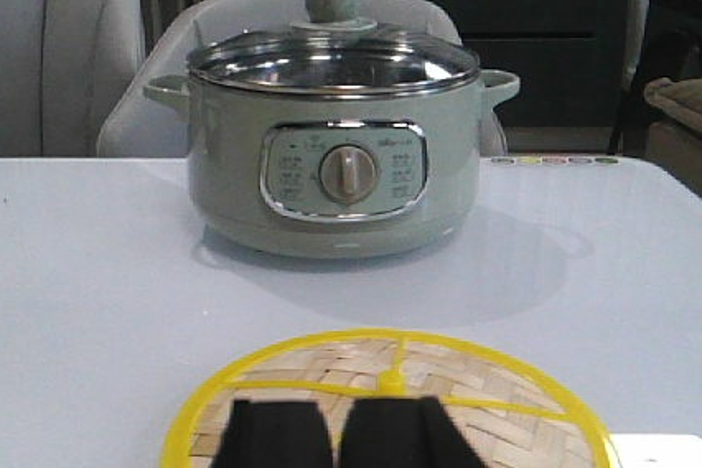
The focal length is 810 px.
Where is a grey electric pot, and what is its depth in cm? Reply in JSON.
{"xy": [335, 122], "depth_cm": 56.1}
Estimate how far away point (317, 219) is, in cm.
57.7
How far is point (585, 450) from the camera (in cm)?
38.6
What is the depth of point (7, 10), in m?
1.45
